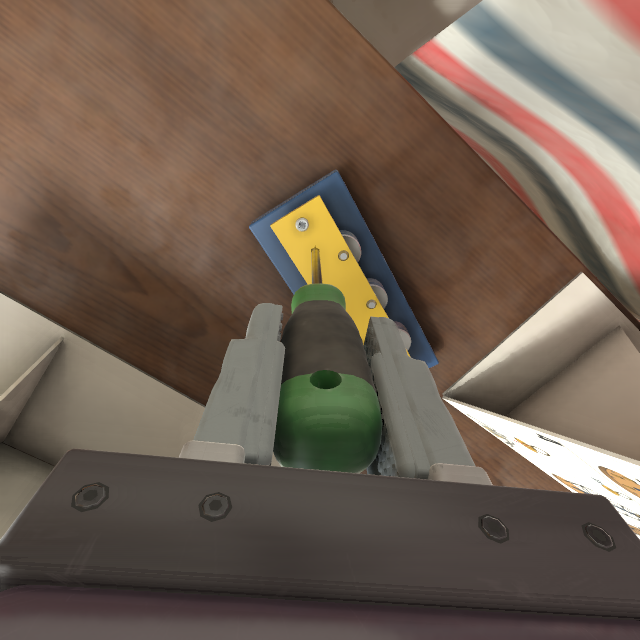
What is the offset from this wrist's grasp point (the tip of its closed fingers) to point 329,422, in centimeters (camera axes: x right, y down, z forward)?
(0.2, 1.8, -5.6)

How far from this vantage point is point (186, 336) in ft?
1.323

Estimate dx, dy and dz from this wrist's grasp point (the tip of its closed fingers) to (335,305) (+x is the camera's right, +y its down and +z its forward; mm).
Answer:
(6, -14, 6)

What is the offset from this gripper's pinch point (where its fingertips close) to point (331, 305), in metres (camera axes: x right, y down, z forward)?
(0.004, -0.014, 0.005)

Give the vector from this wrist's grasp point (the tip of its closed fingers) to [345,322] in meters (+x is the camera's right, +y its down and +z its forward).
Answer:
(0.009, -0.008, -0.012)

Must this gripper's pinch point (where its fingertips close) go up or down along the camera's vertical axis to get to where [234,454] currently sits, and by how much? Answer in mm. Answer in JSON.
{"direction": "down", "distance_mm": 18}

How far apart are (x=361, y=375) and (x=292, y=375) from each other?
0.020 meters

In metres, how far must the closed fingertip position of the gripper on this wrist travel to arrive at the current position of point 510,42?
0.189

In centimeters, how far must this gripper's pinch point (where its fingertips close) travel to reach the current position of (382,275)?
21.6

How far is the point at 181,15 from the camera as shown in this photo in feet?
0.934

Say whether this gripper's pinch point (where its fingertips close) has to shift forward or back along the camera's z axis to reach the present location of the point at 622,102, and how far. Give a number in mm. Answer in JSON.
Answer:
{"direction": "forward", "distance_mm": 40}

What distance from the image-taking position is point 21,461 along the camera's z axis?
444 mm

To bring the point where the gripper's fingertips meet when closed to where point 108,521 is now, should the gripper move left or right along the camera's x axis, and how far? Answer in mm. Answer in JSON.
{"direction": "left", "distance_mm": 30}

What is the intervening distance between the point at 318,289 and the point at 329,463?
0.091 metres

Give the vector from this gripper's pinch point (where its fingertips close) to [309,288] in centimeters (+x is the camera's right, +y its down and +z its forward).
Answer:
(-0.5, -2.3, 2.4)

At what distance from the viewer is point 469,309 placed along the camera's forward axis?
39.8 cm

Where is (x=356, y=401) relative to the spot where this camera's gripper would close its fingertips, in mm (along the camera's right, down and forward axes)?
(9, 13, -53)

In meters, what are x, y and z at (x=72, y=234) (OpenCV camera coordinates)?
(-0.229, -0.079, 0.353)

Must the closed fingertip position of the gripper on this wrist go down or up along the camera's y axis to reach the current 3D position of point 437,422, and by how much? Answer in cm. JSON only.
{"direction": "down", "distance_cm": 1.7}

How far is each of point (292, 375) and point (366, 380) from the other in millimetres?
21
